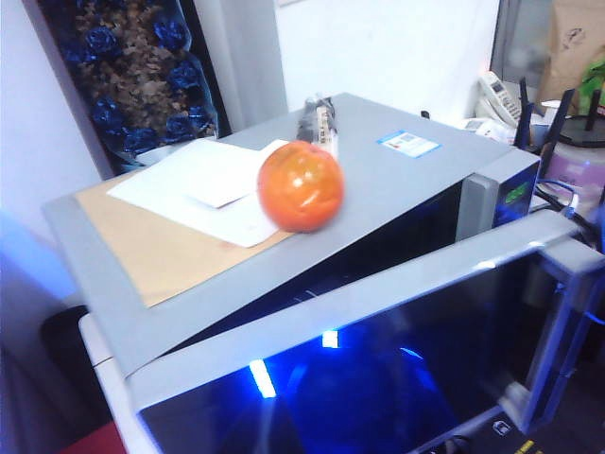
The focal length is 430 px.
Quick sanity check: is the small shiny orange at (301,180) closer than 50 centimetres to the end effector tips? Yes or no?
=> yes
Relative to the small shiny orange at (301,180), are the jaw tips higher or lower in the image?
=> lower
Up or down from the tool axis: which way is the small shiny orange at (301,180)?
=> down
